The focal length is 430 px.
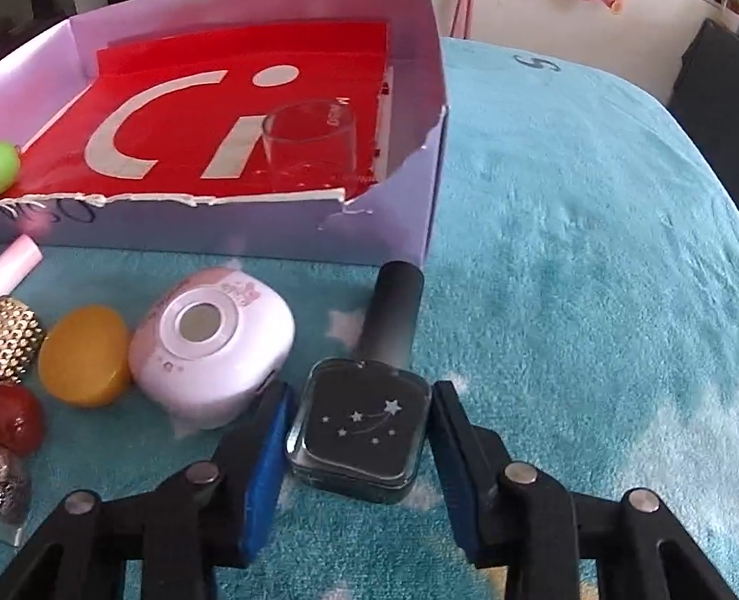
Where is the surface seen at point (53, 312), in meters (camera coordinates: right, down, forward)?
(-0.131, 0.007, 0.142)

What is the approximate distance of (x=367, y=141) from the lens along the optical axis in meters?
0.21

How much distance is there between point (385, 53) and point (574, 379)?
252mm

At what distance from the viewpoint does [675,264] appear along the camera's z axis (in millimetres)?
167

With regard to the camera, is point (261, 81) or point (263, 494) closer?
point (263, 494)

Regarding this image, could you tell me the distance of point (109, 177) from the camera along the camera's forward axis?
19.2 cm

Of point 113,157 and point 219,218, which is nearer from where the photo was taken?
point 219,218

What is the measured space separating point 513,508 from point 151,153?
23.5cm

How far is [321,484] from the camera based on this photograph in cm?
9.9

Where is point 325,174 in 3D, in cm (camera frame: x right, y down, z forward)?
(-1.9, -5.5, 18.1)

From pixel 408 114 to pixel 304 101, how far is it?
2.34 inches

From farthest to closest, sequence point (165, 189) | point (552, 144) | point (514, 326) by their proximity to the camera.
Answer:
point (552, 144)
point (165, 189)
point (514, 326)

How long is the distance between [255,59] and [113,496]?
0.29 meters

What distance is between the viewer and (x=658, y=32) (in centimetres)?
87.0

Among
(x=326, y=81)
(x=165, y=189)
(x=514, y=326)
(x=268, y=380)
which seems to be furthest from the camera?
(x=326, y=81)

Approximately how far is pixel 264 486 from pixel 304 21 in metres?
0.30

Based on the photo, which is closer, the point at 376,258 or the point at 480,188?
the point at 376,258

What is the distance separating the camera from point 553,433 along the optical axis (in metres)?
0.12

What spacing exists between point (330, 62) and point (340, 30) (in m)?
0.03

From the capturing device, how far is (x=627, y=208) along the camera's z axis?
0.19 m

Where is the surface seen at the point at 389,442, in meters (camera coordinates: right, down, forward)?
(0.005, 0.034, 0.097)

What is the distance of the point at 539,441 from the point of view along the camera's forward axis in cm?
11.9

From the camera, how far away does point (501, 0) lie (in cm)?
92.2
